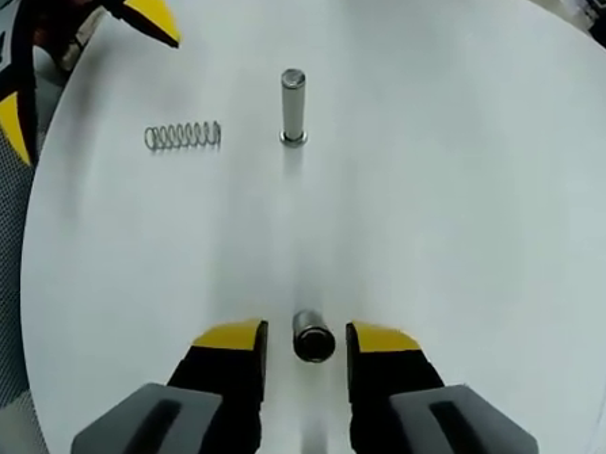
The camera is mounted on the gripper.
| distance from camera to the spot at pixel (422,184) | 6.9 inches. |
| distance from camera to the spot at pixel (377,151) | 7.1 inches. |
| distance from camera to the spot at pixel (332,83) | 7.5 inches. |
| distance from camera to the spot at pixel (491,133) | 7.4 inches. |
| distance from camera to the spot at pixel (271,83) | 7.4 inches. |
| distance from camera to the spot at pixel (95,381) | 5.5 inches. |
